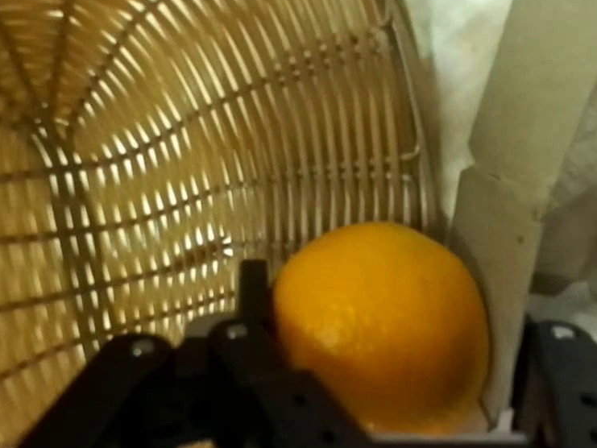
What's the distance from my viewpoint to the surface at x=141, y=129? No need to be exact. Answer: Its depth is about 21 centimetres.
What's the distance from my viewpoint to the surface at x=153, y=313? No need to be exact. Answer: Its depth is about 22 centimetres.
What's the distance from my viewpoint to the surface at x=384, y=250? No need to be exact. Answer: Its depth is about 13 centimetres.
